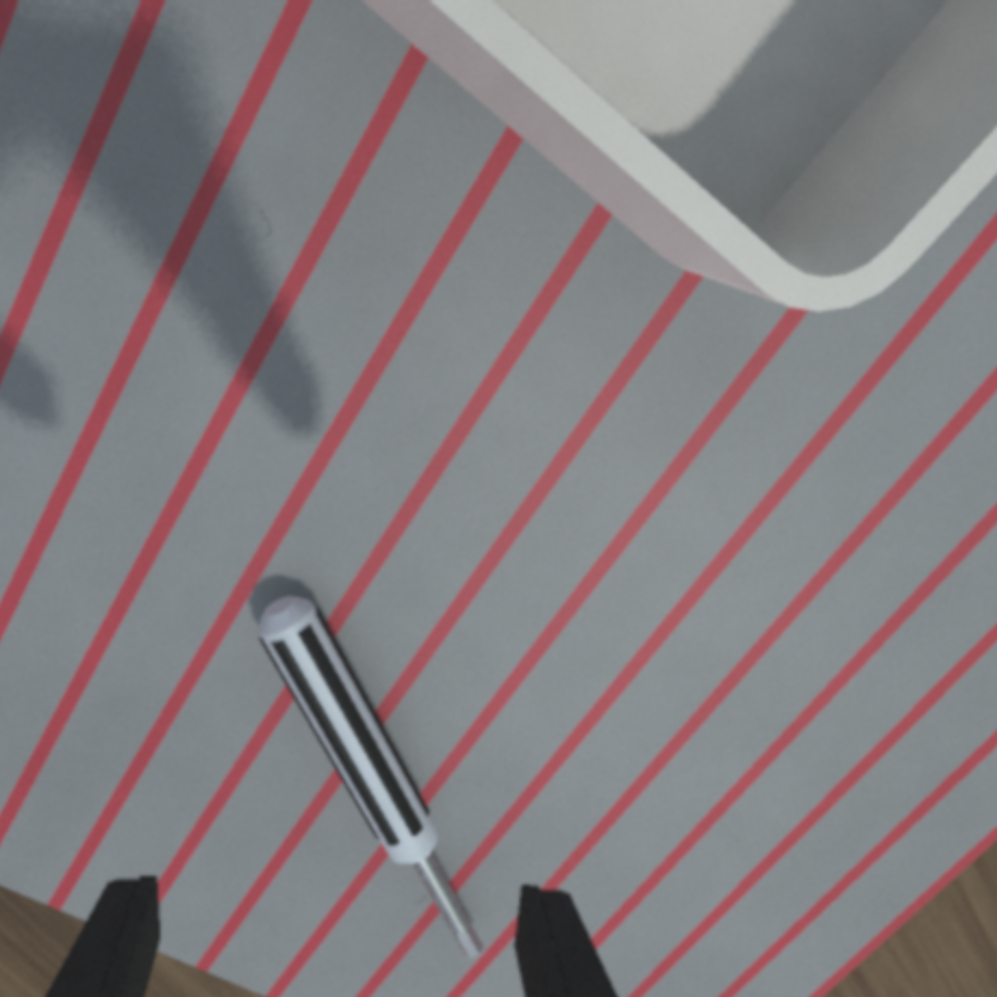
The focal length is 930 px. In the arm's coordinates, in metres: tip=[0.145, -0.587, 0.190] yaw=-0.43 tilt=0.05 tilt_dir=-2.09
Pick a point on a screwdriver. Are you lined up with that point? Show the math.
Screwdriver: at (359, 748)
Spot straight below the gripper: (351, 570)
Gap right in the picture ≈ 0.004 m
Gap up in the picture ≈ -0.039 m
Picture right, in the arm's axes = (cos(yaw), sin(yaw)) = (cos(-0.43), sin(-0.43)) = (0.909, -0.417)
Picture up, in the arm's axes = (-sin(yaw), cos(yaw)) = (0.417, 0.909)
Move = gap right × picture right + gap up × picture up = 0.004 × (0.909, -0.417) + (-0.039) × (0.417, 0.909) = (-0.013, -0.037) m
New position = tip + move = (0.145, -0.587) + (-0.013, -0.037) = (0.132, -0.624) m
Length of the move = √((-0.013)² + (-0.037)²) = 0.039 m
Lined up (within 0.02 m)? 0.039 ≥ 0.02, so no
